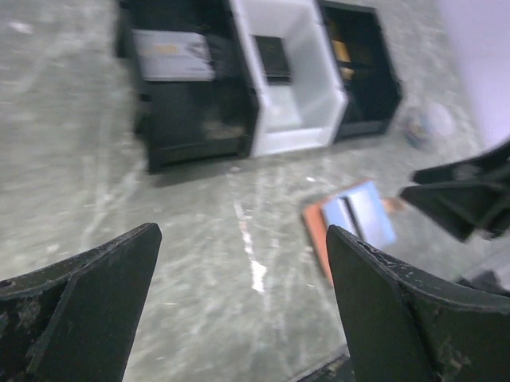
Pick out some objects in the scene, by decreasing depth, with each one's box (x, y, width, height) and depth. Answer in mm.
black plastic bin: [319, 0, 83, 142], 475 mm
blue and white box: [322, 181, 74, 68], 442 mm
white plastic bin: [230, 0, 117, 156], 429 mm
black box: [255, 36, 37, 49], 425 mm
black plastic bin: [116, 0, 142, 173], 359 mm

